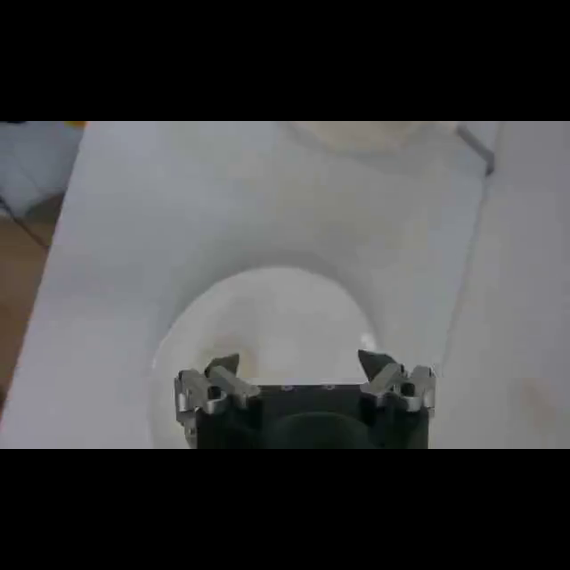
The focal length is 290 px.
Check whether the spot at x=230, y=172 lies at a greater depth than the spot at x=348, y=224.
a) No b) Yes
a
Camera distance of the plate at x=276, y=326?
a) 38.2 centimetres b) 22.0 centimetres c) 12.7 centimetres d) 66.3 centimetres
a
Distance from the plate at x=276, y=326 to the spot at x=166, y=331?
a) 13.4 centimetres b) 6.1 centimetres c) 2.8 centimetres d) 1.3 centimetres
a
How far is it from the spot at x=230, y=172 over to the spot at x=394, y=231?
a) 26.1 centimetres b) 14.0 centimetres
a
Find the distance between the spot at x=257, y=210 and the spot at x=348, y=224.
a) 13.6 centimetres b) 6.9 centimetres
a
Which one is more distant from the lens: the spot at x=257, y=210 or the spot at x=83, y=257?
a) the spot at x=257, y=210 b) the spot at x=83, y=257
a
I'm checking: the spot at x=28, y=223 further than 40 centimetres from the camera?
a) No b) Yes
b
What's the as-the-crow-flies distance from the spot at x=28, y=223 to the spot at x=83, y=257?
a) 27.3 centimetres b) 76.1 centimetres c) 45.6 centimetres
b
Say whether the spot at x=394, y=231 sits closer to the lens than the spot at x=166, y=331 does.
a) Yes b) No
b
